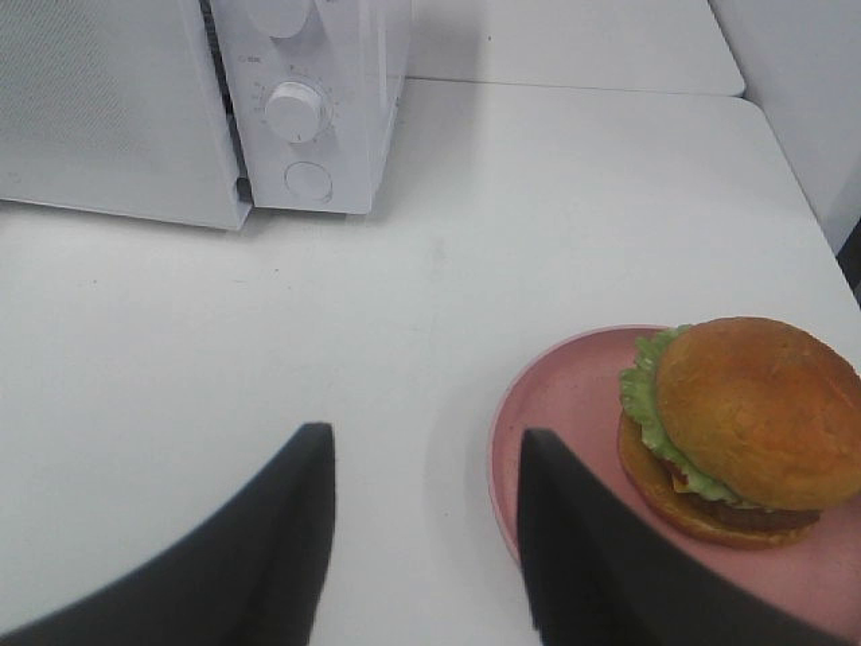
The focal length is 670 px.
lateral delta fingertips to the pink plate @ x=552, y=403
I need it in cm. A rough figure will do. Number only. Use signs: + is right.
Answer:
8
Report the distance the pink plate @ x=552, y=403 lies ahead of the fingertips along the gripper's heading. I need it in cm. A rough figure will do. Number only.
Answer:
26
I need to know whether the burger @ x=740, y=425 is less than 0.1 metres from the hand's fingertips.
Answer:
No.
